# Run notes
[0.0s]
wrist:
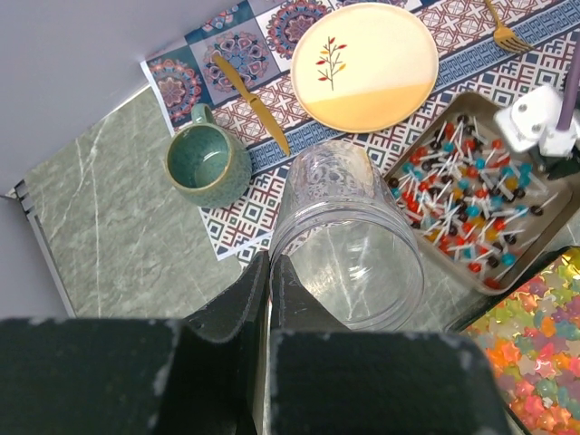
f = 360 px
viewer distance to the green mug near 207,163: 520 mm
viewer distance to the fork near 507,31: 485 mm
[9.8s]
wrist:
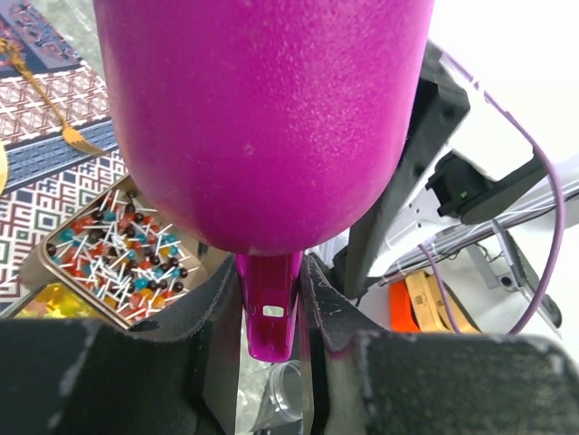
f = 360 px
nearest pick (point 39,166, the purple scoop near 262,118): the purple scoop near 262,118
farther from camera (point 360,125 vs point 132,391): point 360,125
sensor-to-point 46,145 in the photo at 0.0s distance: 581 mm
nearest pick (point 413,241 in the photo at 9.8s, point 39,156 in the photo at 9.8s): point 39,156 in the photo at 9.8s
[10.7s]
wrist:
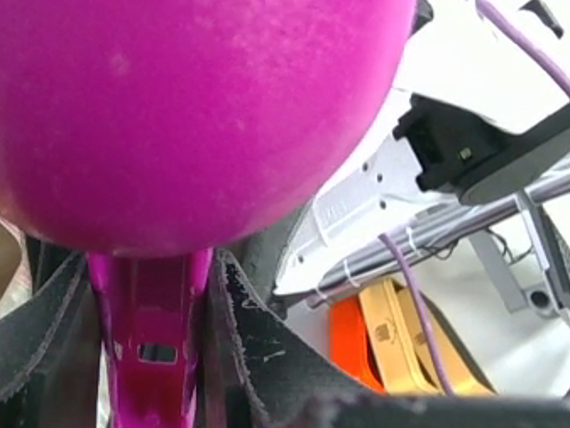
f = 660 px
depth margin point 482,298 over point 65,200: 1050 mm
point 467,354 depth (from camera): 1096 mm
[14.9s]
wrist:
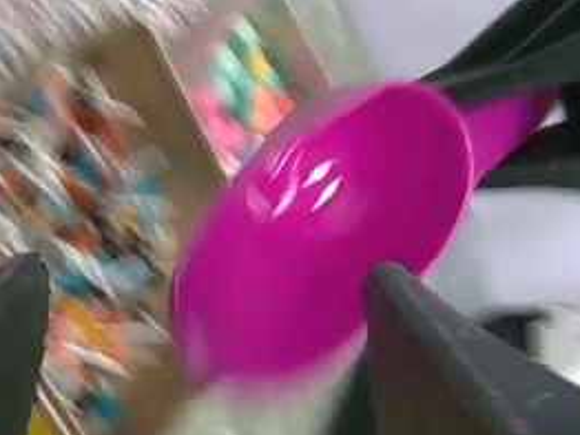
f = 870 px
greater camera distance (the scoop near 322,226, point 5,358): the scoop near 322,226
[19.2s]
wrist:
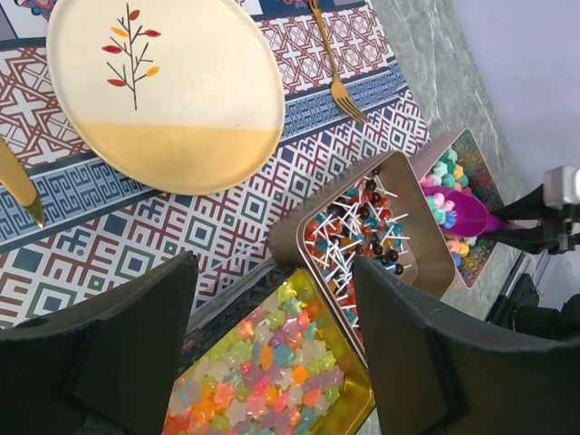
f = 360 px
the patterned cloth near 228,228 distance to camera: 337 mm
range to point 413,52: 531 mm
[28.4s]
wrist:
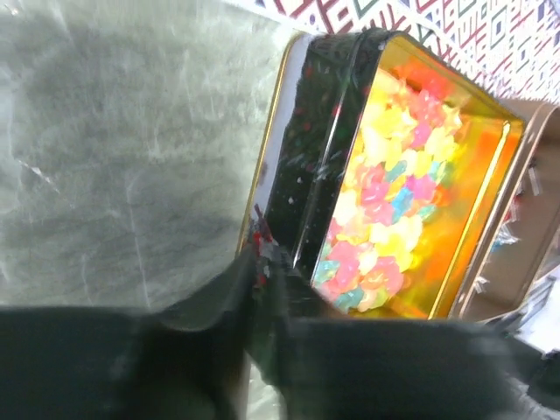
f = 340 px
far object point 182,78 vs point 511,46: point 511,46
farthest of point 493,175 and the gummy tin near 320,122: point 493,175
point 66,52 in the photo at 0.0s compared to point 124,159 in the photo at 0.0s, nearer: point 66,52 in the photo at 0.0s
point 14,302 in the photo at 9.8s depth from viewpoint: 333 mm
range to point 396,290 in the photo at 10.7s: 1085 mm
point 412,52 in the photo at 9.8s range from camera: 68 mm
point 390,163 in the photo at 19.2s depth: 423 mm
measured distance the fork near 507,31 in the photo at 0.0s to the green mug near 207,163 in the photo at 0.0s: 460 mm
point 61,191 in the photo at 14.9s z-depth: 453 mm
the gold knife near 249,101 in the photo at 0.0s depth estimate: 540 mm
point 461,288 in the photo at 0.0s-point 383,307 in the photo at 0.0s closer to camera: point 383,307 in the photo at 0.0s
